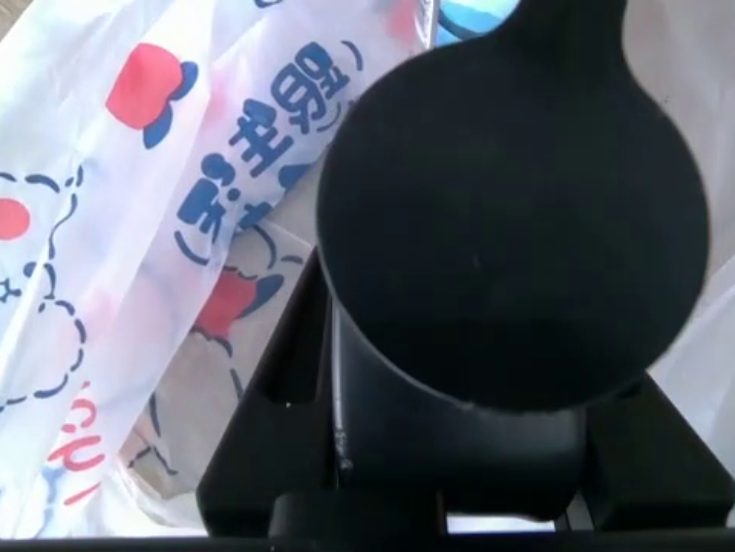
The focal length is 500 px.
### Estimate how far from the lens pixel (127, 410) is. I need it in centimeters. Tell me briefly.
Roughly 17.4 centimetres from the viewpoint.

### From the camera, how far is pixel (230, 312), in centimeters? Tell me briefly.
20.0 centimetres.

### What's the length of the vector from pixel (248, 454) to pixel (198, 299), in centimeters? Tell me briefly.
Roughly 12.5 centimetres in a straight line.

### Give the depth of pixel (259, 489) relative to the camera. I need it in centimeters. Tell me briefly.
Maybe 6.9 centimetres.

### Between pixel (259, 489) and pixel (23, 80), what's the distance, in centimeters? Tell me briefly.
Around 13.6 centimetres, point to point.

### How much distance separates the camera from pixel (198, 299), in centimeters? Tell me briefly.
Approximately 18.8 centimetres.

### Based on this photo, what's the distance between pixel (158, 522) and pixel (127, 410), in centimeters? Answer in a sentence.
It's about 4.6 centimetres.

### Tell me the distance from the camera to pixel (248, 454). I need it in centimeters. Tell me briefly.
Looks like 7.3 centimetres.

